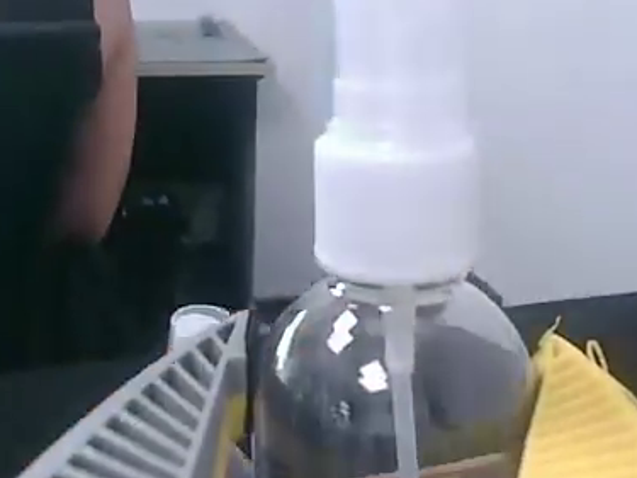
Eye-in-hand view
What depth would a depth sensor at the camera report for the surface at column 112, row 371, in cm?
47.1 centimetres
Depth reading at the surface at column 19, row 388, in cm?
45.3 centimetres
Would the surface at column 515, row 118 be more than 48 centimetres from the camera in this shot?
yes
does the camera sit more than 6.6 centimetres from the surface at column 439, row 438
yes
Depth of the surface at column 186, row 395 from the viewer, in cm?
10.8 centimetres
